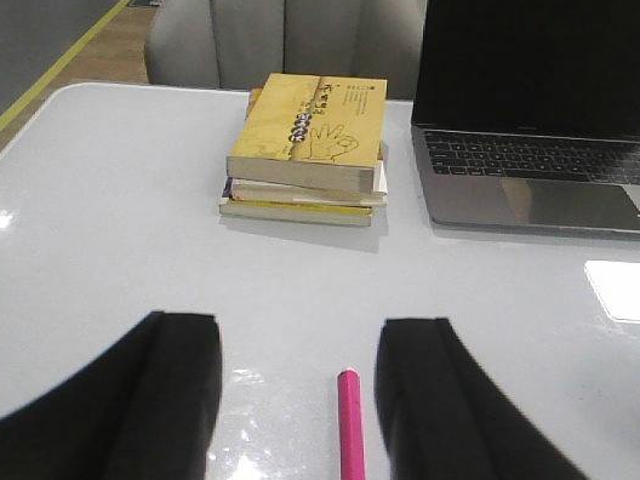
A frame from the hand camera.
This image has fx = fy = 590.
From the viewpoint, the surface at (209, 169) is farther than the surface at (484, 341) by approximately 17 centimeters.
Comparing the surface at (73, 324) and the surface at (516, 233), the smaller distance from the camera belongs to the surface at (73, 324).
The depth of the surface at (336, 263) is 55 centimeters.
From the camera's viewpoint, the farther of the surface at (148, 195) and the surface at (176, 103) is the surface at (176, 103).
